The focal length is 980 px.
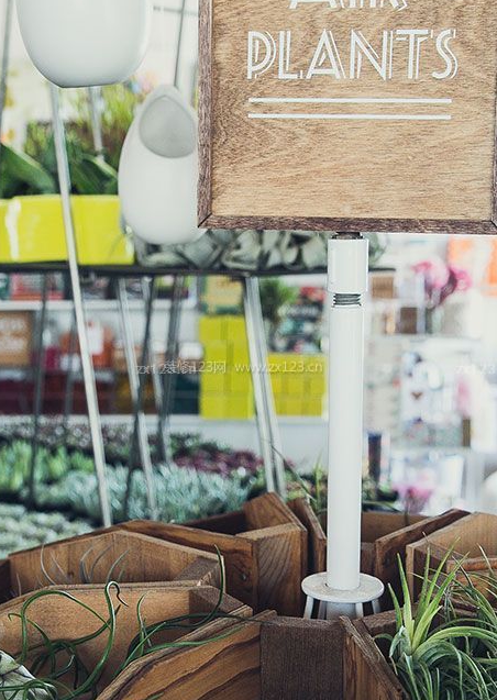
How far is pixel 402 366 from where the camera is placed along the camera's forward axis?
385 centimetres

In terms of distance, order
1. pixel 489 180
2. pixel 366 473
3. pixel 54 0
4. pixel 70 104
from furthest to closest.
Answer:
pixel 70 104
pixel 366 473
pixel 54 0
pixel 489 180

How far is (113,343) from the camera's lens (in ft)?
13.9

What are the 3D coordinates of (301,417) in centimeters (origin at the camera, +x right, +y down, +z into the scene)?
(22, 27, 398)

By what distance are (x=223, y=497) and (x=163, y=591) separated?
5.34 ft

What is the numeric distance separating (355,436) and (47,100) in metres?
3.82

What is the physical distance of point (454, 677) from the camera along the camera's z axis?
931mm

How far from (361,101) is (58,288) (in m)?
3.30

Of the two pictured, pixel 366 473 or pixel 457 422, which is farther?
pixel 457 422

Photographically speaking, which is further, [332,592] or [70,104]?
[70,104]

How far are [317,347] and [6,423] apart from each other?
4.28 feet

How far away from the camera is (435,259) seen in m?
4.00

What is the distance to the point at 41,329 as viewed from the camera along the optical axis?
3.14 metres

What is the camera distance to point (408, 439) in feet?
13.0

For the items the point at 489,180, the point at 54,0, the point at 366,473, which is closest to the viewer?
the point at 489,180

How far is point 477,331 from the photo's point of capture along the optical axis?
3.83 m

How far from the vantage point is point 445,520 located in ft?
4.20

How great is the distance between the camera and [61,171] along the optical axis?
190 cm

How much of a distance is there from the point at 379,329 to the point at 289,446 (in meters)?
0.69

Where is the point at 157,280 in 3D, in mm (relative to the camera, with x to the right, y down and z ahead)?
(-355, -270, 3842)

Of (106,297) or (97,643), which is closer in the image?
(97,643)

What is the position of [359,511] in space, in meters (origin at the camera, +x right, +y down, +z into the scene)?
(0.12, 0.17, 1.06)

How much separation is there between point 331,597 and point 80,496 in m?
2.04
